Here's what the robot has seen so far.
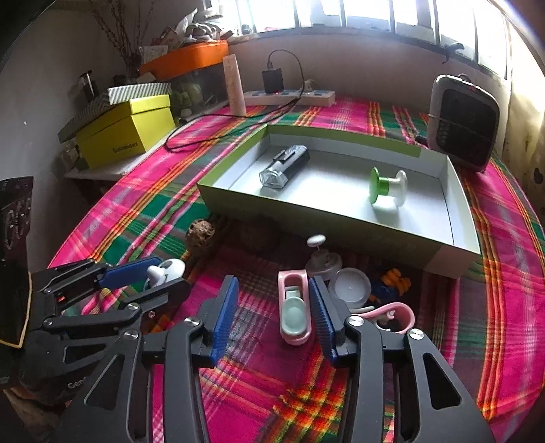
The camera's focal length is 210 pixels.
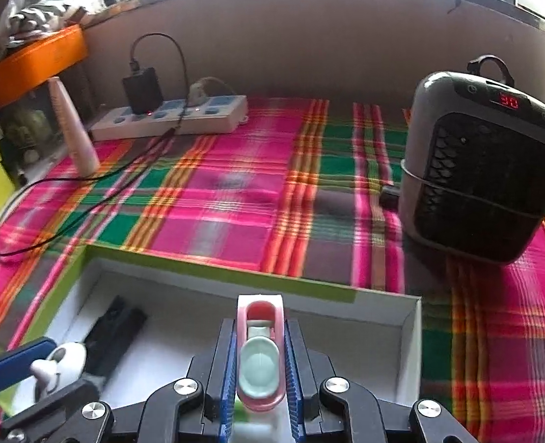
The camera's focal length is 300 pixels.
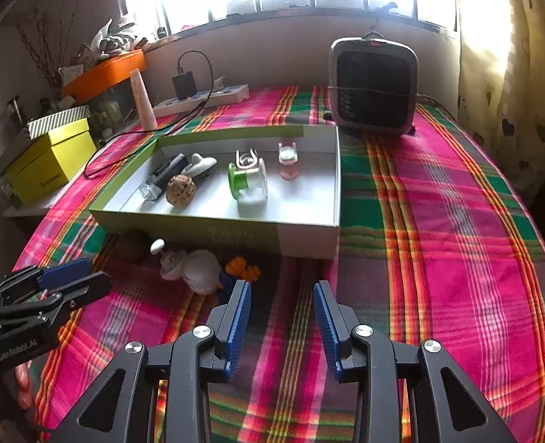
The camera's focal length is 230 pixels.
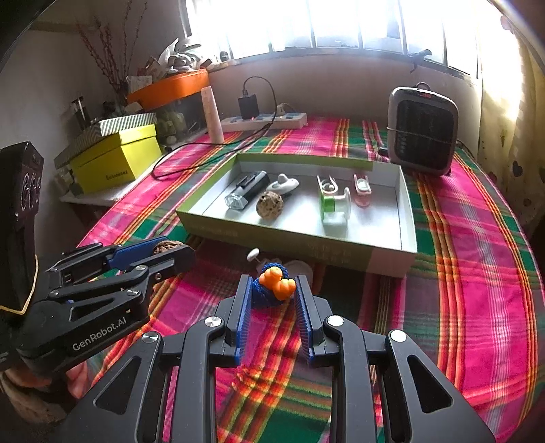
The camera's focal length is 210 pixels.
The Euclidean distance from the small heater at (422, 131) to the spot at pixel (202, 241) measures 33.8 cm.
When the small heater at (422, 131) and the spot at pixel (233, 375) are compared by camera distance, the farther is the small heater at (422, 131).
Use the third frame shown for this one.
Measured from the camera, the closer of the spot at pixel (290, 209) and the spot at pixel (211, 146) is the spot at pixel (290, 209).
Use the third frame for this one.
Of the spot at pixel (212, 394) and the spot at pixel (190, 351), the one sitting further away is the spot at pixel (212, 394).
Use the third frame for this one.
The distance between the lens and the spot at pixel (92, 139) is 48.0 cm.
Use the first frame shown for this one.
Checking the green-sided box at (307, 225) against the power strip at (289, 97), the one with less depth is the green-sided box.
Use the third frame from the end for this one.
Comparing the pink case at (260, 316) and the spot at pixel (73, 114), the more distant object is the spot at pixel (73, 114).
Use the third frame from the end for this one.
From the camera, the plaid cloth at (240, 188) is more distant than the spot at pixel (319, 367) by 20.1 cm.
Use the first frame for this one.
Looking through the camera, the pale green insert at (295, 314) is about 10.7 cm away.
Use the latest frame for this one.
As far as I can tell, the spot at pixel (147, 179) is 40.2 cm from the camera.
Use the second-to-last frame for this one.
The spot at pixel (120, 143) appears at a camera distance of 41.9 cm.
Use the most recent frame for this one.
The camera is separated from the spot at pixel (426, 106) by 19.6 cm.
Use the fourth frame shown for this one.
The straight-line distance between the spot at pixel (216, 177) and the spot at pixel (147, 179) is 24.0 cm.
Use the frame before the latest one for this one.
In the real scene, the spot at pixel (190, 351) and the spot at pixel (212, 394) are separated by 6.6 cm, point to point.
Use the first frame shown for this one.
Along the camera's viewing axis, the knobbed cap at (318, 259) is 13.2 cm out.
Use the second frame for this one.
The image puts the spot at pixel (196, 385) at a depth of 7.4 cm.
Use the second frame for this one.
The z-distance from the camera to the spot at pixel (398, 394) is 13.9 cm.
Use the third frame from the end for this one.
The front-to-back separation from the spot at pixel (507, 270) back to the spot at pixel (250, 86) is 29.4 cm.
